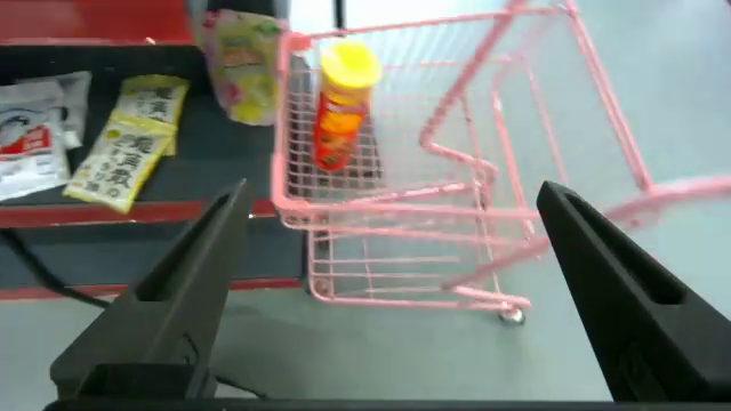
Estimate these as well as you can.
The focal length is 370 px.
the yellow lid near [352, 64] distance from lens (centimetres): 44
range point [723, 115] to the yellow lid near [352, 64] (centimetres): 195
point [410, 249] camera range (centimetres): 117
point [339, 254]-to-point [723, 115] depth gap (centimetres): 43
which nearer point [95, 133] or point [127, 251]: point [95, 133]
